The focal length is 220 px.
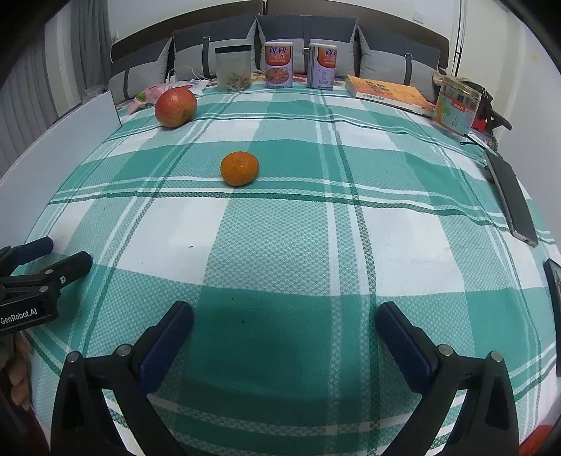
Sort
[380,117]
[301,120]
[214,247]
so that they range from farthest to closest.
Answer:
[380,117] → [301,120] → [214,247]

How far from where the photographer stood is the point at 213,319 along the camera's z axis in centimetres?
10.7

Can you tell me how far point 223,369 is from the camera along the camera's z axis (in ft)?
0.30

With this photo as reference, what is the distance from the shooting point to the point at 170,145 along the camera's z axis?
0.23 metres

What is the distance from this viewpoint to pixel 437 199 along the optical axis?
16.9cm

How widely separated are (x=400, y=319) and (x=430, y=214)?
0.12 m

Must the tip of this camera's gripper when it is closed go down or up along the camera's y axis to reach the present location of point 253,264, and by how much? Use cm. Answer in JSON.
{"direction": "up", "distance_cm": 2.3}

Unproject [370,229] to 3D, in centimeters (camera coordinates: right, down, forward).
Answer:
(6.2, -0.8, 14.6)

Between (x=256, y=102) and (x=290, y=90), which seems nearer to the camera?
(x=256, y=102)

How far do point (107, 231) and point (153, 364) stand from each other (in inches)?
5.72

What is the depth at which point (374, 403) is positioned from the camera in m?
0.08

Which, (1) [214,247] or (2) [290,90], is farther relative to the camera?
(2) [290,90]

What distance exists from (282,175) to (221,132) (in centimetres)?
13.2

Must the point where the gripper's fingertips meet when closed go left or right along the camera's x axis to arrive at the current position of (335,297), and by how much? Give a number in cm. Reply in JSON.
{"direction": "right", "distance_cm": 2.8}

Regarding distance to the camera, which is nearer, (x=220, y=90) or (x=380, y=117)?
(x=380, y=117)

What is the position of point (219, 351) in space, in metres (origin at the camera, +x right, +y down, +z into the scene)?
(-0.033, 0.056, 0.096)

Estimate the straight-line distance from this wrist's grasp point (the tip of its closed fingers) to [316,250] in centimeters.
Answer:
3.7

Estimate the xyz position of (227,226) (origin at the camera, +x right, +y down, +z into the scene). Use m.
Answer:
(-0.039, -0.010, 0.147)

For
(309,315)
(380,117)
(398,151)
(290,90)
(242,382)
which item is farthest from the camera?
(290,90)

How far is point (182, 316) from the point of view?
9.4cm

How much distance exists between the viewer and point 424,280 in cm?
12.0

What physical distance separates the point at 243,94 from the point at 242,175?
0.34m

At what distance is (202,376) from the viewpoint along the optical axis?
87 mm

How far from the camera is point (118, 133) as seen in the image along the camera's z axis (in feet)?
1.00

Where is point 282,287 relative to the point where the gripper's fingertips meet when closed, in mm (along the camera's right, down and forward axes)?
(-2, -11, -10)

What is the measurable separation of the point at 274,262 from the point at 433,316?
0.352 feet

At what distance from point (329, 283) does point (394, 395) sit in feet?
0.25
